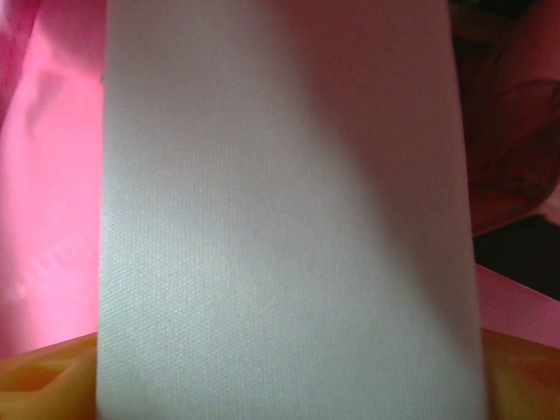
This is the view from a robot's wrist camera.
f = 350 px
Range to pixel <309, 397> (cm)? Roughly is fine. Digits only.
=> 6
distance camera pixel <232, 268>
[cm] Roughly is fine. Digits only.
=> 6
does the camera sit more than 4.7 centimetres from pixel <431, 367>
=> yes
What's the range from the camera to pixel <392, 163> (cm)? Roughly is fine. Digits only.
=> 7
